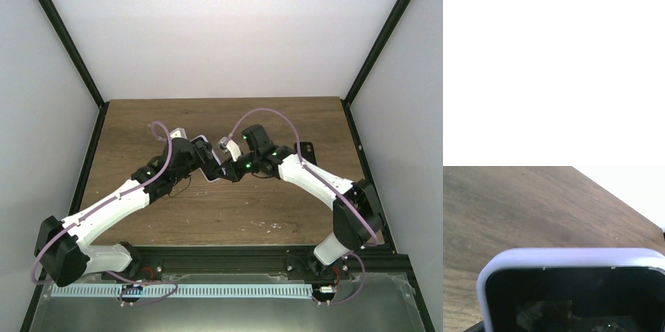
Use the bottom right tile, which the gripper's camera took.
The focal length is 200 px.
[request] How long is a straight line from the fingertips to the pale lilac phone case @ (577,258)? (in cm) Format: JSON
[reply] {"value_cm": 4.3}
